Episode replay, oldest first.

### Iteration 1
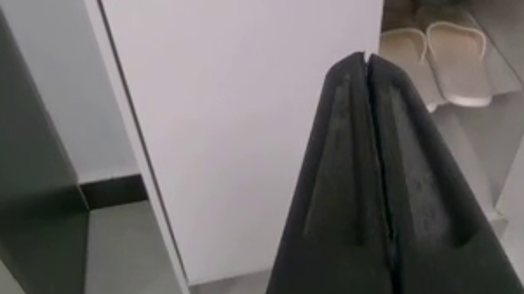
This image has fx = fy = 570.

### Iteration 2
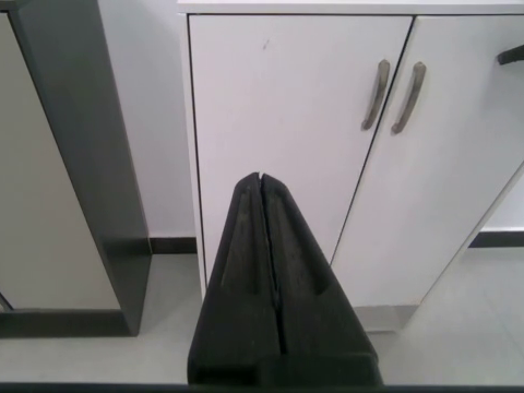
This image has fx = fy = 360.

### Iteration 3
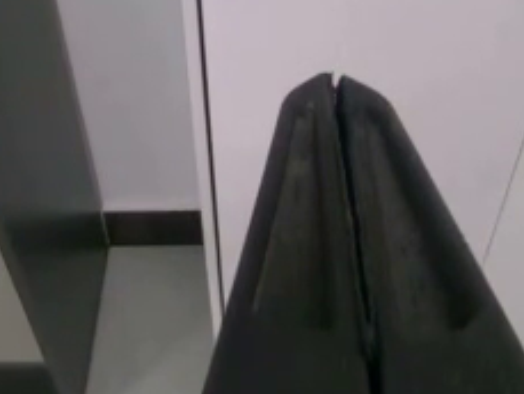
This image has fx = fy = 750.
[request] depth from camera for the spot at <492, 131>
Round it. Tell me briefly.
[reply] Close to 65 centimetres.
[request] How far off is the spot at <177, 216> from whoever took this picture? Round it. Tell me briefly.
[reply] I'd estimate 116 centimetres.
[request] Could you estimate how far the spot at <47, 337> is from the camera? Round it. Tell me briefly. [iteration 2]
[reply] Its depth is about 92 centimetres.
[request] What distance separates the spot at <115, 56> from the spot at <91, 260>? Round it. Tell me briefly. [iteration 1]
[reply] I'd say 62 centimetres.
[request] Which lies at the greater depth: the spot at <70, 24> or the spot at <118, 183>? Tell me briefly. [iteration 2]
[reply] That's the spot at <118, 183>.
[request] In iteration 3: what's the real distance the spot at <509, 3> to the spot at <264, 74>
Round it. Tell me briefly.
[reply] It's about 20 centimetres.
